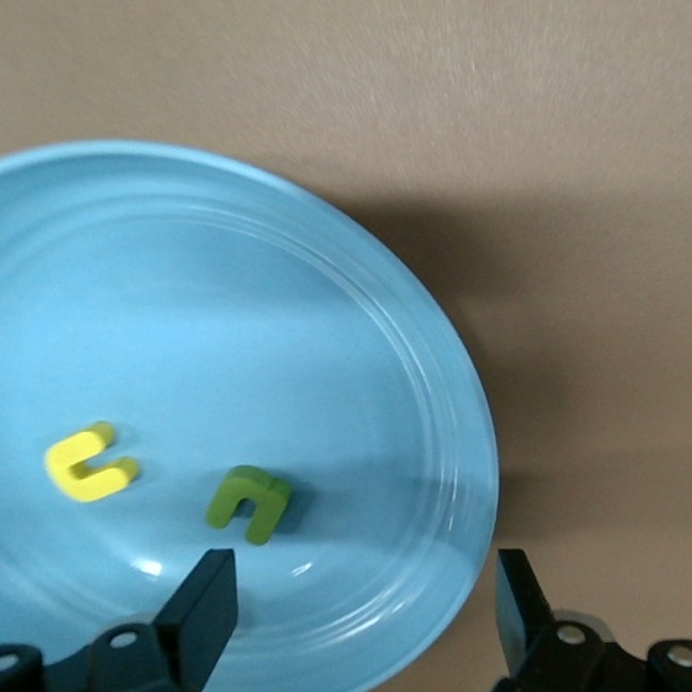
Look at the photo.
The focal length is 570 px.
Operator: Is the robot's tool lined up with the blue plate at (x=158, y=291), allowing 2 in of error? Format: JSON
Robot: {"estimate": false}
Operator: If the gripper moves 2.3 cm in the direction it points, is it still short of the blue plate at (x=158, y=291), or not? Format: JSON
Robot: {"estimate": false}
